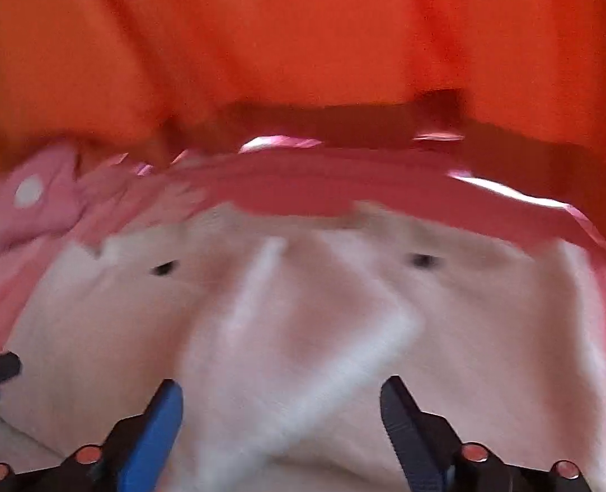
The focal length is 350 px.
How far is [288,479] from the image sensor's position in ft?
0.510

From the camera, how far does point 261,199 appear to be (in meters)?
0.389

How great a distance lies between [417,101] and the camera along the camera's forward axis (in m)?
0.364

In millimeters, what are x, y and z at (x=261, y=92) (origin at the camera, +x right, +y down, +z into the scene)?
(-48, -188, 388)

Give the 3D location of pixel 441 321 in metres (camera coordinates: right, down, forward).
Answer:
(0.103, 0.053, 0.235)

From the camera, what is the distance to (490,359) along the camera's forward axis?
20.3cm

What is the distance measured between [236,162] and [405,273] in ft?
0.926

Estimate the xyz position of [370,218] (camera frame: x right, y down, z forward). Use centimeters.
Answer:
(6.6, -2.7, 33.3)

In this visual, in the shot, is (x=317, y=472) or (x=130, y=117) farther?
(x=130, y=117)

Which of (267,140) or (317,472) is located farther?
(267,140)

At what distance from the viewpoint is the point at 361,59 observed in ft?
1.079

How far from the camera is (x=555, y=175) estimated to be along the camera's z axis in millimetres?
307

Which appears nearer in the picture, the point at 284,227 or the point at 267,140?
the point at 284,227

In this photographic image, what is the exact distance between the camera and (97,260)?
34.3 cm

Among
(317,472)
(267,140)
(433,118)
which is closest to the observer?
(317,472)

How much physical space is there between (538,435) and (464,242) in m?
0.182

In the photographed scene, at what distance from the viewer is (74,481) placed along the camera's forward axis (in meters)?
0.050

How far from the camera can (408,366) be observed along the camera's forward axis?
20.6cm

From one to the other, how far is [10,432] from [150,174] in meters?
0.393

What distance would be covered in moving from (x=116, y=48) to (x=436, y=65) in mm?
360

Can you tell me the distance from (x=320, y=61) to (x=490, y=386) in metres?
0.344

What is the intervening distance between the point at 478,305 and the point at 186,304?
23.5cm

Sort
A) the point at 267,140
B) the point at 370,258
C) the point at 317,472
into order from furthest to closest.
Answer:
1. the point at 267,140
2. the point at 370,258
3. the point at 317,472
